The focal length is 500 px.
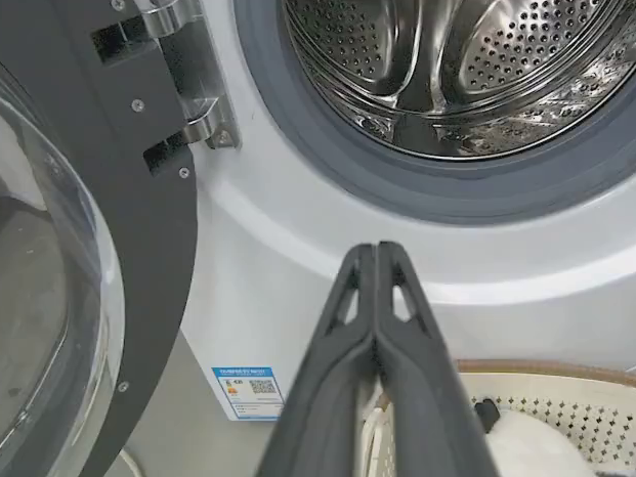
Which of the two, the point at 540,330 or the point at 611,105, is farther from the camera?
the point at 540,330

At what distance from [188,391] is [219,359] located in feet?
0.640

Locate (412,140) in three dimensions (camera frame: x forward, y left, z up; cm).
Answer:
(55.9, -10.6, 11.2)

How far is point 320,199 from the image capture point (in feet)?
1.404

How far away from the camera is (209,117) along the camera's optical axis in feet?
1.212

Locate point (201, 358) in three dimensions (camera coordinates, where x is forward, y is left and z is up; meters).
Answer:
(0.570, 0.127, -0.132)

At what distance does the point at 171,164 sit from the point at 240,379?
0.316 m

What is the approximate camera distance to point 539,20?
611mm

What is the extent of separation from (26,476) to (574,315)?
42.6 cm

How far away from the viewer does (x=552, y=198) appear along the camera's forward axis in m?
0.392

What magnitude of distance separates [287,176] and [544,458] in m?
0.344

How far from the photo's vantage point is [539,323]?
45.5 centimetres

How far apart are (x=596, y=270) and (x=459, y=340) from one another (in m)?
0.146

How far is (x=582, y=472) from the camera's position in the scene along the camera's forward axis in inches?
17.31

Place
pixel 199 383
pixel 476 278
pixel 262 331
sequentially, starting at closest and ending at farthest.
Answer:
pixel 476 278, pixel 262 331, pixel 199 383

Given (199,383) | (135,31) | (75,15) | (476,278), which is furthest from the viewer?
(199,383)

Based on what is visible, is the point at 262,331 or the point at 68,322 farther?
the point at 262,331

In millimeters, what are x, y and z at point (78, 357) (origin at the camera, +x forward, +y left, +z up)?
(300, 135, -67)

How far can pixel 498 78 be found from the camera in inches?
23.48

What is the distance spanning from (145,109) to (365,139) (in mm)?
202

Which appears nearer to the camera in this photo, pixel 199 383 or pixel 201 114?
pixel 201 114

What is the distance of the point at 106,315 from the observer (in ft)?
0.880

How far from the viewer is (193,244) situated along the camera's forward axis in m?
0.380
